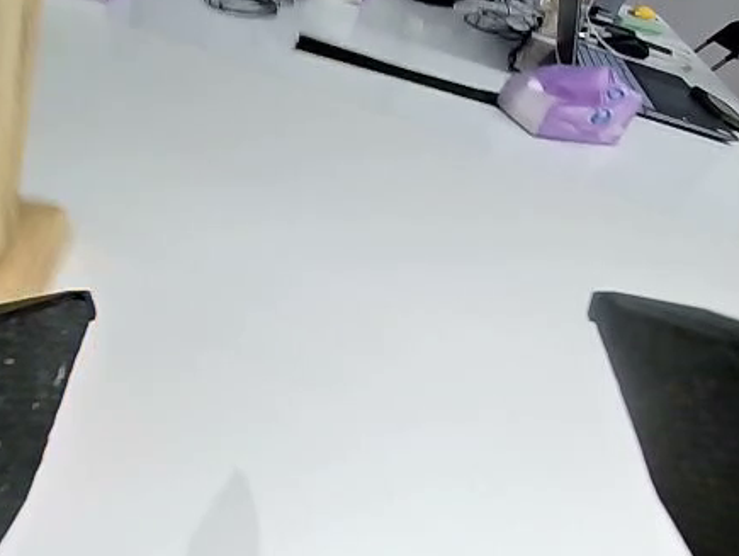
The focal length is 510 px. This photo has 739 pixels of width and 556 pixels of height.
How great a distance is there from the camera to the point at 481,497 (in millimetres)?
196

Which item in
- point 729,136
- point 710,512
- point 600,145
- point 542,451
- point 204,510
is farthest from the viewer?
point 729,136

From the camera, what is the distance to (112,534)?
0.156 metres

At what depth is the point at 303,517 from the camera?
17.3cm

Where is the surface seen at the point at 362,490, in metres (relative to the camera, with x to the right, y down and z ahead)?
(-0.003, 0.076, 0.185)

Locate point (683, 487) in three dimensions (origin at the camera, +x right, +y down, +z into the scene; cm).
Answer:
(4.3, 2.9, 7.2)

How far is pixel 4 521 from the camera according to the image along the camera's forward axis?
0.073 metres

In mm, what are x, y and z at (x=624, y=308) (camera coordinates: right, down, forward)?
(44, 5, 90)

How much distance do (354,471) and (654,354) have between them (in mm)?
134

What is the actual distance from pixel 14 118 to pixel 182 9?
444 mm

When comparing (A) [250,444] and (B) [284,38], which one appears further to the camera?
(B) [284,38]

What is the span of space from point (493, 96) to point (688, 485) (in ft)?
1.846

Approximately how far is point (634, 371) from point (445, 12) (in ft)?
2.848

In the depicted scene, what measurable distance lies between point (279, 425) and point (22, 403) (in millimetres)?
127

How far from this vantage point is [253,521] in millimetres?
169

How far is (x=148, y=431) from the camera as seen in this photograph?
0.607 ft

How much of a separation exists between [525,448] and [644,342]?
0.149m

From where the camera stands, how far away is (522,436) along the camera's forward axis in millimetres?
221

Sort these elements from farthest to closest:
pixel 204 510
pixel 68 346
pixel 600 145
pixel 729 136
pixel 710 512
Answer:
pixel 729 136 → pixel 600 145 → pixel 204 510 → pixel 68 346 → pixel 710 512

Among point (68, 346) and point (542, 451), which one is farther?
point (542, 451)

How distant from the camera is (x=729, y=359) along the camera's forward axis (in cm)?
6.6

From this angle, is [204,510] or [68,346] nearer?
[68,346]

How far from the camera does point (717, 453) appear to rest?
6.6cm
